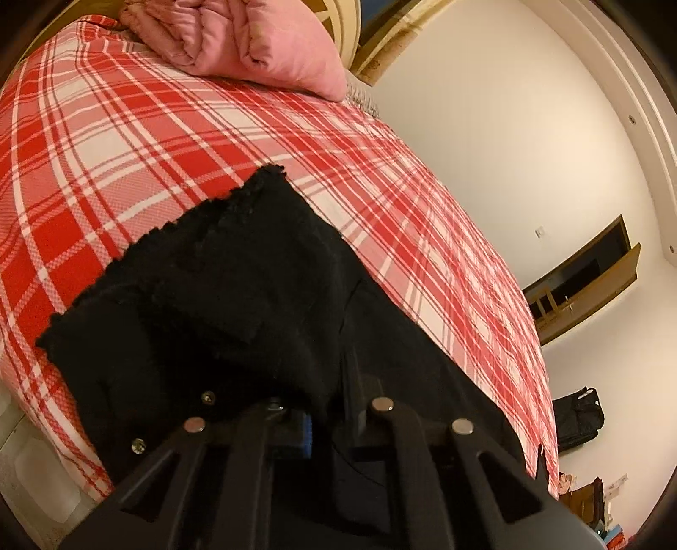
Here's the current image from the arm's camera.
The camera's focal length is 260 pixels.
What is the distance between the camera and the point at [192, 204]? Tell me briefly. That's 15.5 centimeters.
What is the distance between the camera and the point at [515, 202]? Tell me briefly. That's 179.3 centimeters.
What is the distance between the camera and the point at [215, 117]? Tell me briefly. That's 21.7 centimeters.
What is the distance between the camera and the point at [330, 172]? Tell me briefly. That's 31.5 centimeters.
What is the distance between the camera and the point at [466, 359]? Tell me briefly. That's 30.0 centimeters.
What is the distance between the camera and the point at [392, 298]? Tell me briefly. That's 24.5 centimeters.
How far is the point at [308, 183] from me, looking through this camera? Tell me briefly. The camera is 26.1 centimeters from the point at [308, 183].
